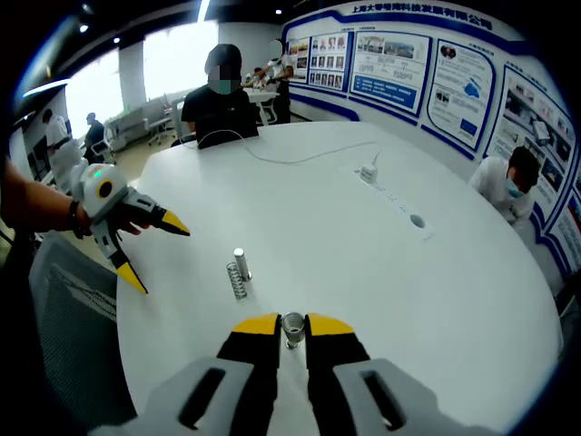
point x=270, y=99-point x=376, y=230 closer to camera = point x=376, y=230
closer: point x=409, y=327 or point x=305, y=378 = point x=305, y=378
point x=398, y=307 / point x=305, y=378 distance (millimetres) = 159
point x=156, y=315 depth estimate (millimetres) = 192
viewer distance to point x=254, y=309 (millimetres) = 222
